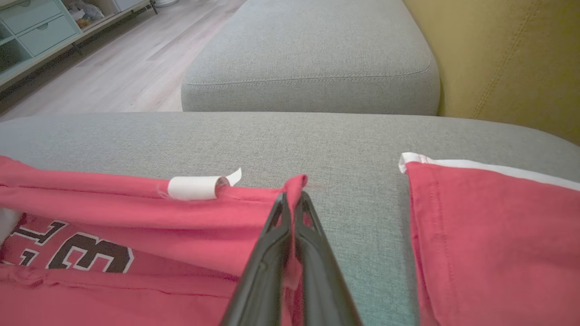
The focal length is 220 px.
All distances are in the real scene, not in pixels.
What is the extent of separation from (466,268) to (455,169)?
0.07 metres

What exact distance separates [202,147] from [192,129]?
2.18 inches

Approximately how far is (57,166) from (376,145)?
385 mm

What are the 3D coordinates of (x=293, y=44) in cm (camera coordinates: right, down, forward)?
(0.5, -28.3, 45.7)

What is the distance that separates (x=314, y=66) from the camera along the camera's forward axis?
0.42 m

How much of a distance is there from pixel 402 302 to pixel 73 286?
0.23m

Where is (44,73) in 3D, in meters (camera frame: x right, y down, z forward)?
(-1.991, -0.872, 1.681)

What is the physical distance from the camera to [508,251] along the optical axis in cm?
11.7

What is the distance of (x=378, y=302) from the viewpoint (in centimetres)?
13.9

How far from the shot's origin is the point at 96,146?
287 millimetres

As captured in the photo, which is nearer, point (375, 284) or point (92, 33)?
point (375, 284)

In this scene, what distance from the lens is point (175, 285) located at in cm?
15.2

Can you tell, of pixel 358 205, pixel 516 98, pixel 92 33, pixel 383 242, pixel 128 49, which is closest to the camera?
pixel 383 242

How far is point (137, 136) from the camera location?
0.962 feet

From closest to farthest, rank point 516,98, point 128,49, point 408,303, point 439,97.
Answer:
point 408,303, point 516,98, point 439,97, point 128,49

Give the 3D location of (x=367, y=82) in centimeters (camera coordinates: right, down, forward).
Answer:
(13.9, -17.7, 40.1)

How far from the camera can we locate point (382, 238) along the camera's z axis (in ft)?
0.54

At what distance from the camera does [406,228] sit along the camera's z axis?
0.17m

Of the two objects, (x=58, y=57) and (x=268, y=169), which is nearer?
(x=268, y=169)

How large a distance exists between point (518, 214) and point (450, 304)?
0.07 m

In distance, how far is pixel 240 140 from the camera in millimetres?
260

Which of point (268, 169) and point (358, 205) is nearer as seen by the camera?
point (358, 205)

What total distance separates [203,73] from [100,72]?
1626 mm
